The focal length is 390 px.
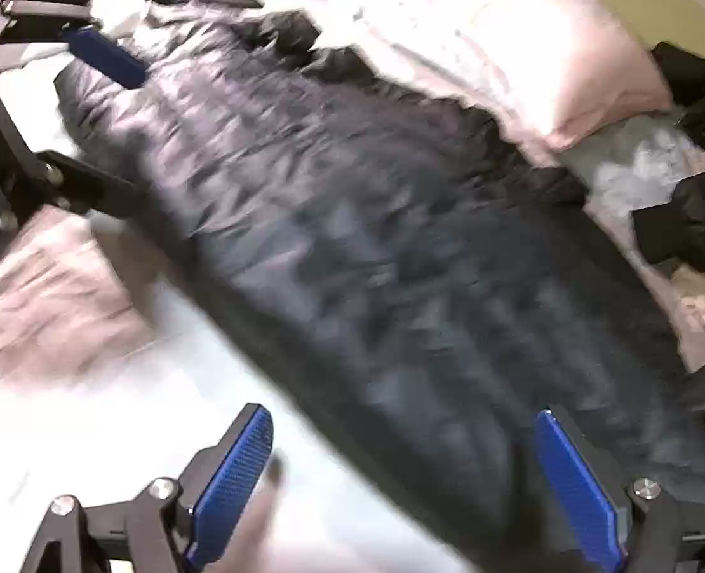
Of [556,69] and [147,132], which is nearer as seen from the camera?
[147,132]

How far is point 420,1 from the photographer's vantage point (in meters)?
0.630

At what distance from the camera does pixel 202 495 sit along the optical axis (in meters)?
0.071

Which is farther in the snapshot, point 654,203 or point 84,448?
point 654,203

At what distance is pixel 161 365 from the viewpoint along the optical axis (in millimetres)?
153

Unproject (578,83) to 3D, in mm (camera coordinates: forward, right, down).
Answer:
(495, 352, -338)

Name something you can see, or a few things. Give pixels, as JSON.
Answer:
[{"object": "coat", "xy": [343, 229]}]

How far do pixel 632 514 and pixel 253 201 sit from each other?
0.172m

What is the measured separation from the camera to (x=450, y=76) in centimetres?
62.7

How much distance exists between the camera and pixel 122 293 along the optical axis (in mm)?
166

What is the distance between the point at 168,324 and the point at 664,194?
75.3 cm

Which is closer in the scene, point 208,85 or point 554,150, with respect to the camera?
point 208,85

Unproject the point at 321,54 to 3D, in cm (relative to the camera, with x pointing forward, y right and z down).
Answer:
(38.6, -4.3, -26.1)

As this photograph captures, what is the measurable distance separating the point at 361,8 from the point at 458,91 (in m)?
0.303

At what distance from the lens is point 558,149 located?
1.700 ft

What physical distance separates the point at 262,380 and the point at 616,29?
794 mm

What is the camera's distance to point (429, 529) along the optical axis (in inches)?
5.54

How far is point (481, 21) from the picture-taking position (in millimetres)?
561
